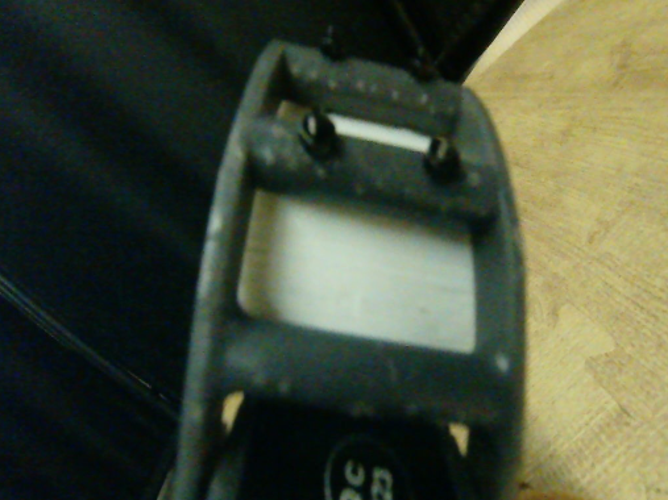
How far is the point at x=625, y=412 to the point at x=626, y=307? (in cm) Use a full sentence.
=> The actual distance between the point at x=625, y=412 and the point at x=626, y=307 is close to 5.8 centimetres.
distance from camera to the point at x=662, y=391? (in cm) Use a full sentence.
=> The point at x=662, y=391 is at a depth of 18.8 centimetres.
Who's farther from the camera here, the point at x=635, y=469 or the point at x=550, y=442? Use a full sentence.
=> Looking at the point at x=635, y=469 and the point at x=550, y=442, the one further back is the point at x=550, y=442.
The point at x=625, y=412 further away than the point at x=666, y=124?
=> Nope.
